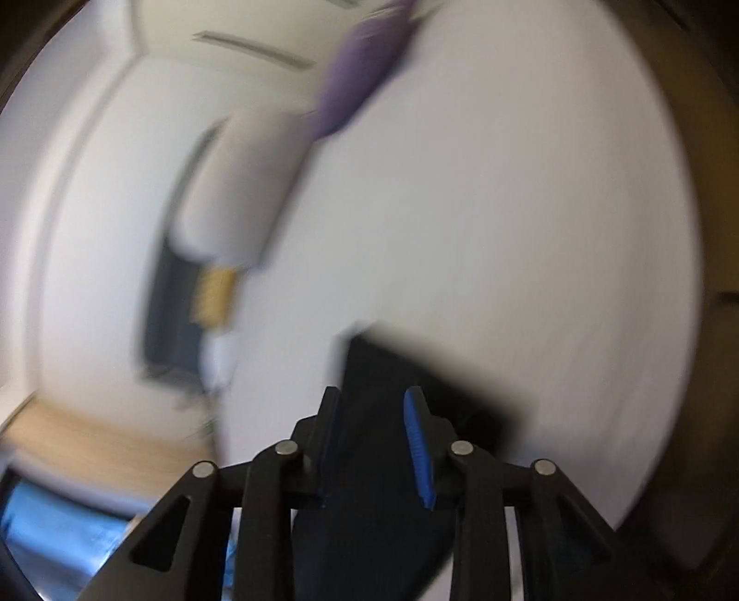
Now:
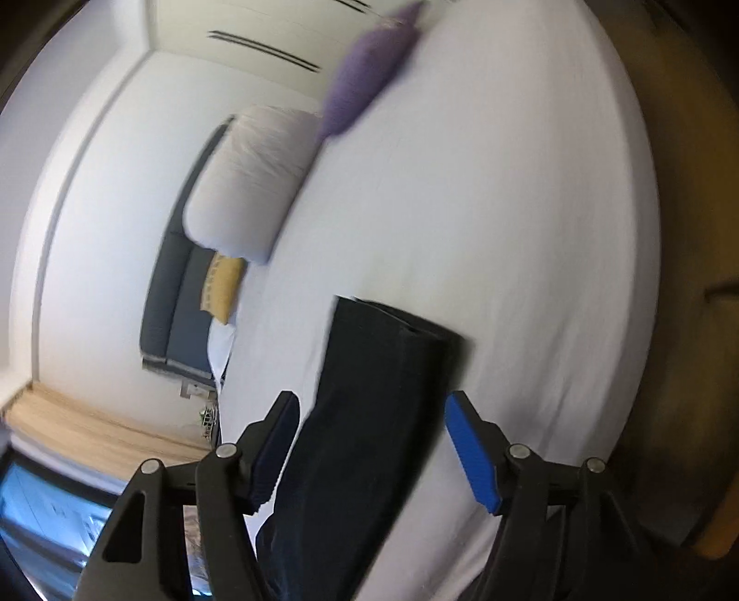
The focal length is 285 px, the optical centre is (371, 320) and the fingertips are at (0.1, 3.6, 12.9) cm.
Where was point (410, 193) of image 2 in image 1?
[421, 201]
